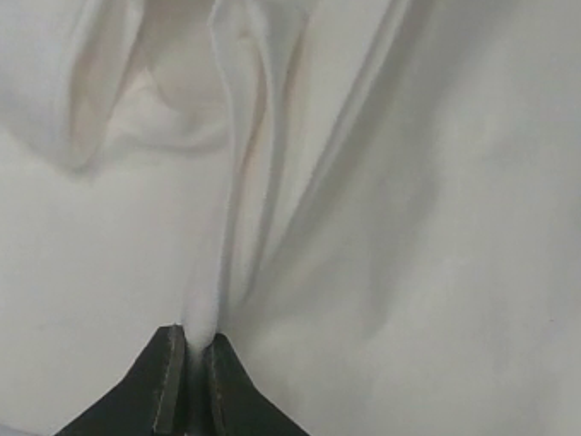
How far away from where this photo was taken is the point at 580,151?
198 millimetres

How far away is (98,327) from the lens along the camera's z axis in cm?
21.5

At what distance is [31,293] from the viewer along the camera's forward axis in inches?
8.59

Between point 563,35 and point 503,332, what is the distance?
84 millimetres

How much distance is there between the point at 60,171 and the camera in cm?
22.1

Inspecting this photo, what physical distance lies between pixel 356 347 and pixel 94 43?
11.6cm

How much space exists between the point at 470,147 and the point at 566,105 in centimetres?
2.8

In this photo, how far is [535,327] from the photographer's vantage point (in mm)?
193

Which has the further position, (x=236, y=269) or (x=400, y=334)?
(x=400, y=334)

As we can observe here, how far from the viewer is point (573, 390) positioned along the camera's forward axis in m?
0.191

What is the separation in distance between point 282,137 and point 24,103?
8.4 cm

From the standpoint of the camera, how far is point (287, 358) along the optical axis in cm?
18.1

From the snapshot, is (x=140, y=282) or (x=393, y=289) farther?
(x=140, y=282)

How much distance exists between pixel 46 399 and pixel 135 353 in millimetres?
36

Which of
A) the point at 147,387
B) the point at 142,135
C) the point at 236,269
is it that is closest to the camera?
the point at 147,387

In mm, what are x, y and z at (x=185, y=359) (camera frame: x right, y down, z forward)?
(-21, 28, 132)

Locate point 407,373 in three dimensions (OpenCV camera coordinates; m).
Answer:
(0.032, 0.043, 0.189)

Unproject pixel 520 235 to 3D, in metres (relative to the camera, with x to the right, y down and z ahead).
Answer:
(0.063, 0.005, 0.196)

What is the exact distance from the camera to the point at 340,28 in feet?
0.568

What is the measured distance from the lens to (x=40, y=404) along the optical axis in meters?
0.214

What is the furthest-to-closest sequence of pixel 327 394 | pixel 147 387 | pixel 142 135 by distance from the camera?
pixel 142 135 → pixel 327 394 → pixel 147 387

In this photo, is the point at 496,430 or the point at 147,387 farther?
the point at 496,430

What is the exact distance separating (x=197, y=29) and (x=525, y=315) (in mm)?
125
